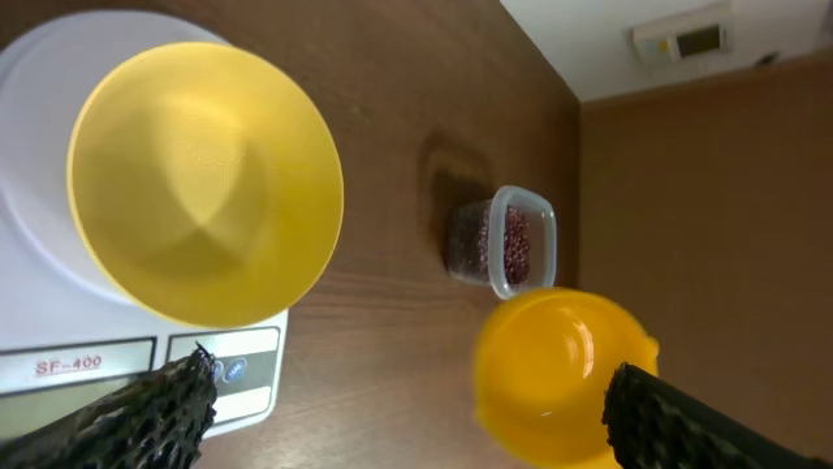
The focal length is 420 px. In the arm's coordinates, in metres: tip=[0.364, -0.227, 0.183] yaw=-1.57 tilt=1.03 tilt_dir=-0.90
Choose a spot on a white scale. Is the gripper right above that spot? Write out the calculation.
White scale: pixel (82, 340)
Going straight down, the gripper lands at: (125, 326)
Error right in the image ≈ -0.016 m
Error up in the image ≈ -0.005 m
Image right, in the arm's axes = (cos(yaw), sin(yaw)) = (cos(-1.57), sin(-1.57)) = (0.001, -1.000)
Image up, in the arm's axes = (-sin(yaw), cos(yaw)) = (1.000, 0.001)
Move = error right · image right + error up · image up = -0.016 · (0.001, -1.000) + (-0.005) · (1.000, 0.001) = (-0.005, 0.016) m
New position = tip + move = (0.364, -0.227) + (-0.005, 0.016) = (0.359, -0.211) m
Distance to move = √((-0.005)² + 0.016²) = 0.017 m
Lined up (within 0.02 m)? 0.017 < 0.02, so yes
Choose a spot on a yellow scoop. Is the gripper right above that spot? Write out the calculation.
Yellow scoop: pixel (560, 336)
Going straight down, the gripper lands at: (125, 326)
Error right in the image ≈ 0.091 m
Error up in the image ≈ 0.002 m
Image right, in the arm's axes = (cos(yaw), sin(yaw)) = (cos(-1.57), sin(-1.57)) = (0.001, -1.000)
Image up, in the arm's axes = (-sin(yaw), cos(yaw)) = (1.000, 0.001)
Move = error right · image right + error up · image up = 0.091 · (0.001, -1.000) + 0.002 · (1.000, 0.001) = (0.002, -0.091) m
New position = tip + move = (0.364, -0.227) + (0.002, -0.091) = (0.366, -0.318) m
Distance to move = √(0.002² + (-0.091)²) = 0.091 m
Lined up (within 0.02 m)? 0.091 ≥ 0.02, so no
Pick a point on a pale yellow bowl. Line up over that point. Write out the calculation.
Pale yellow bowl: pixel (203, 171)
Going straight down, the gripper lands at: (125, 326)
Error right in the image ≈ 0.022 m
Error up in the image ≈ 0.077 m
Image right, in the arm's axes = (cos(yaw), sin(yaw)) = (cos(-1.57), sin(-1.57)) = (0.001, -1.000)
Image up, in the arm's axes = (-sin(yaw), cos(yaw)) = (1.000, 0.001)
Move = error right · image right + error up · image up = 0.022 · (0.001, -1.000) + 0.077 · (1.000, 0.001) = (0.077, -0.022) m
New position = tip + move = (0.364, -0.227) + (0.077, -0.022) = (0.441, -0.249) m
Distance to move = √(0.077² + (-0.022)²) = 0.080 m
Lined up already (within 0.02 m)? 0.080 ≥ 0.02, so no
